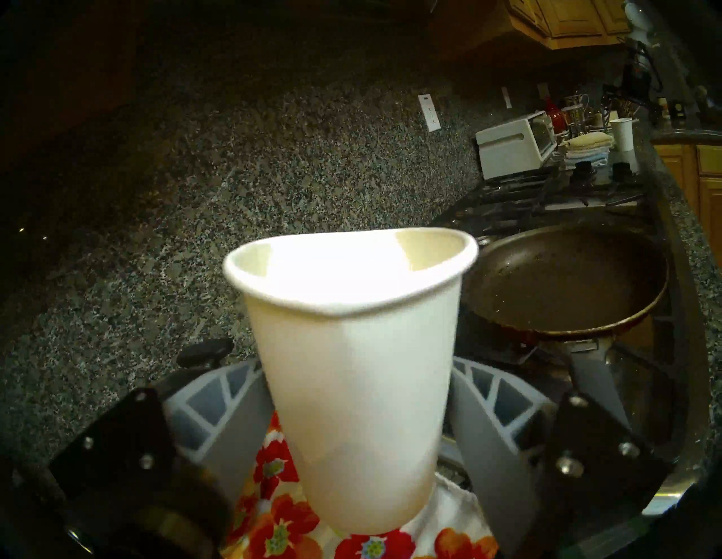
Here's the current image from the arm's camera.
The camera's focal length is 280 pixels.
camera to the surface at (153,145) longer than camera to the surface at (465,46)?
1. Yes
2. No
2. No
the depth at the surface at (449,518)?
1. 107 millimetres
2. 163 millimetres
2. 163 millimetres
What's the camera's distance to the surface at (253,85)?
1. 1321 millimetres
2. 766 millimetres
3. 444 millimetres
3. 444 millimetres
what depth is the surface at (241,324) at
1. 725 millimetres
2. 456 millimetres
2. 456 millimetres
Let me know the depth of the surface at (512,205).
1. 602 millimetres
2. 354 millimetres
1. 602 millimetres
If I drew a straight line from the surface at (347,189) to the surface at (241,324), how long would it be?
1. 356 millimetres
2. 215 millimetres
1. 356 millimetres
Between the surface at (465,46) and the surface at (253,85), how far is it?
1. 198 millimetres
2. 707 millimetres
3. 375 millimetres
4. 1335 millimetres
2. 707 millimetres
